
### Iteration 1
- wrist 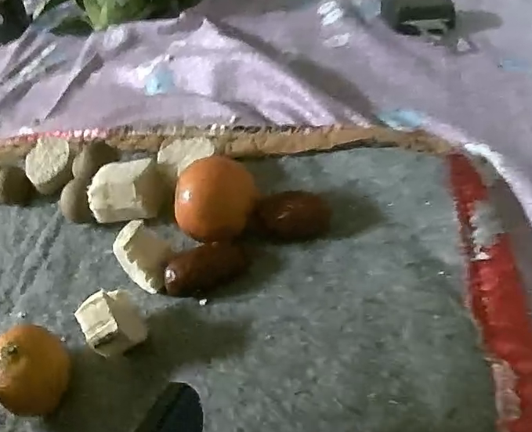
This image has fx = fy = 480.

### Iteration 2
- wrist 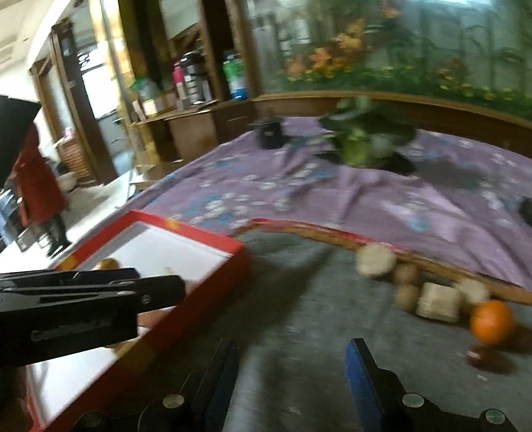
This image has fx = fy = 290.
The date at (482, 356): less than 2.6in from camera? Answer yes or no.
No

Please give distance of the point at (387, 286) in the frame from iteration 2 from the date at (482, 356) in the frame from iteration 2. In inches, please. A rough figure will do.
~4in

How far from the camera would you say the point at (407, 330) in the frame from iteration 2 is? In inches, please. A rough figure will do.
~7in

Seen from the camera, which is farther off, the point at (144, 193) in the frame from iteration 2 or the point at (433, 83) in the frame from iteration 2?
The point at (433, 83) in the frame from iteration 2

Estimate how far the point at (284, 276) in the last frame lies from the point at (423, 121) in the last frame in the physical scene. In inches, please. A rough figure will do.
~47in

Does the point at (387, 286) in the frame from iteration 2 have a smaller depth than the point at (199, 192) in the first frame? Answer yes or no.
No

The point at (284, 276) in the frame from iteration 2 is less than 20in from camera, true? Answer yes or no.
Yes

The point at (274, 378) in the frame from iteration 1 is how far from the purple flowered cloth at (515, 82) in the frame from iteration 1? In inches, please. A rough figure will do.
~9in

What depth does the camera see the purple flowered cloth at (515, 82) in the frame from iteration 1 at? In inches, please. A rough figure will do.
~10in

